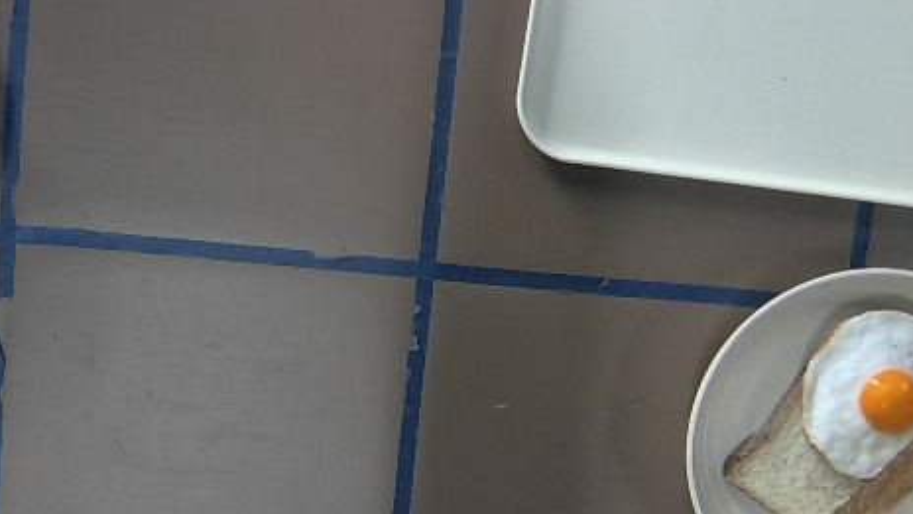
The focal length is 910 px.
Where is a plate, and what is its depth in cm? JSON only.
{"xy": [770, 347], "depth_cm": 51.1}
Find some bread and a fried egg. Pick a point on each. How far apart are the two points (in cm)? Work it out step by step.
Bread: at (774, 465), depth ≈ 50.1 cm
Fried egg: at (884, 381), depth ≈ 48.4 cm
Offset across the image ≈ 7.1 cm
Depth offset = 50.1 − 48.4 = 1.7 cm
Distance = √(offset across the image² + depth offset²) = √(7.1² + 1.7²) = 7.3 cm
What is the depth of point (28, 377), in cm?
53.0
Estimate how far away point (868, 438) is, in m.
0.489
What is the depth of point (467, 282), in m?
0.517
